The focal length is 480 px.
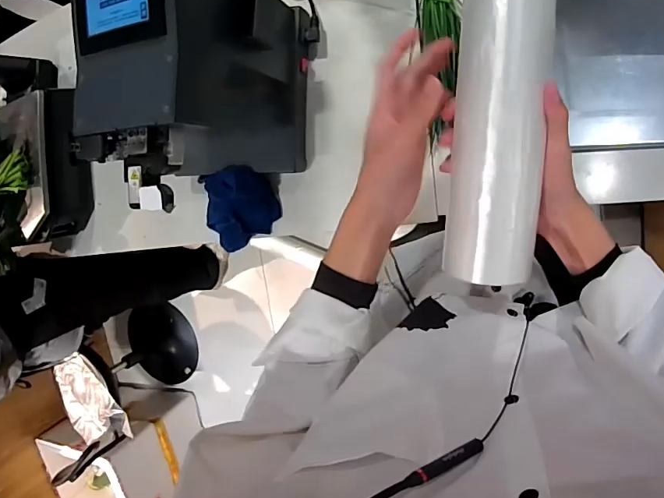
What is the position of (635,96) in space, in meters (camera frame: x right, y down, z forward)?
(0.399, -0.208, 0.525)

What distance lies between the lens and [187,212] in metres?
0.889

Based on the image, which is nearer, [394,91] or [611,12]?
[394,91]

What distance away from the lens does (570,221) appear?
38.5 cm

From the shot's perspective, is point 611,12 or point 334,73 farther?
point 334,73

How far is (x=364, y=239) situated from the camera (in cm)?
42.0

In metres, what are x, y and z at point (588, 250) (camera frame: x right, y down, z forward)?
(0.231, 0.003, 0.391)

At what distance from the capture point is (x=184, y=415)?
5.845 feet

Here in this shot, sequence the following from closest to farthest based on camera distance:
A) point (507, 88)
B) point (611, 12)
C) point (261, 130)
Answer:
1. point (507, 88)
2. point (611, 12)
3. point (261, 130)

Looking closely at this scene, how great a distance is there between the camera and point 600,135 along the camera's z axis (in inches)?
21.73

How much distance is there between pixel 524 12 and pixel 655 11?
35.5 centimetres

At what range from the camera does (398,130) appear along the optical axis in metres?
0.388

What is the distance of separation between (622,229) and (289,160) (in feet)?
4.094

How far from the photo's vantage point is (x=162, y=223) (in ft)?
2.995

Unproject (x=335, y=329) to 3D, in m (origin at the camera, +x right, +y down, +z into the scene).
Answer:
(0.002, 0.071, 0.420)

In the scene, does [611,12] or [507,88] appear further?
[611,12]

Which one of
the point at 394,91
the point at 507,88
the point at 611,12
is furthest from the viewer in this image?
the point at 611,12

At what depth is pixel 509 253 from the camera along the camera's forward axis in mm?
378

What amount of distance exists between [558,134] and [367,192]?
0.169m

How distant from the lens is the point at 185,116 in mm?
664

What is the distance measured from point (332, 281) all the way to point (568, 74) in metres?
0.414

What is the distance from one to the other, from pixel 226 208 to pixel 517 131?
56.3 cm

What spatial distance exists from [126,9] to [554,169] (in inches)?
17.98
